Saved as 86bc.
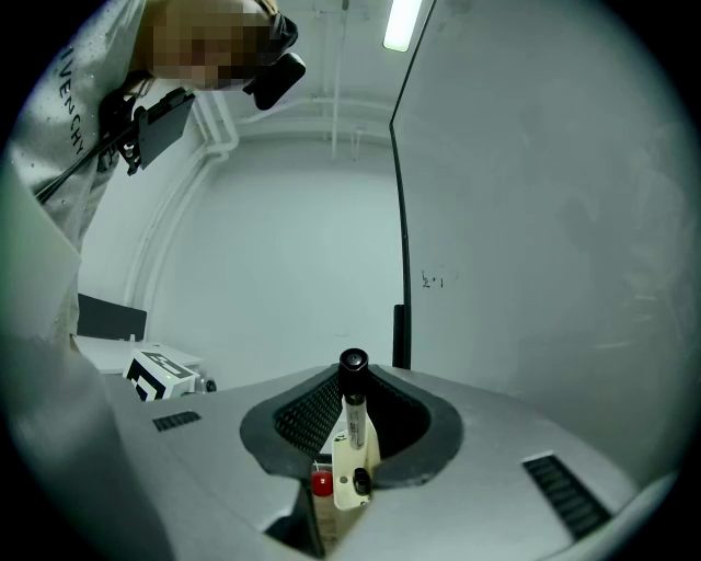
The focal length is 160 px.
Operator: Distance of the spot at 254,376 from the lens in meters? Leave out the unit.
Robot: 1.14
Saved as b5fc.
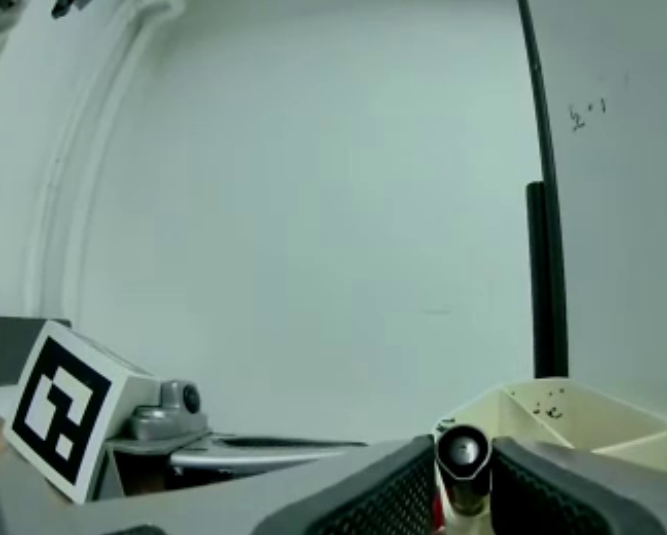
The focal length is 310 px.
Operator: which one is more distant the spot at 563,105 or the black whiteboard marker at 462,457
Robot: spot at 563,105
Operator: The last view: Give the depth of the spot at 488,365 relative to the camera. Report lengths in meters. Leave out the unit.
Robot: 1.21
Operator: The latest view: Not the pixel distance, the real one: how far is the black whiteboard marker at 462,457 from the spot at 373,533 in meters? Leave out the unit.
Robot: 0.04
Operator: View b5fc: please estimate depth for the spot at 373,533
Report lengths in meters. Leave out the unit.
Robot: 0.07
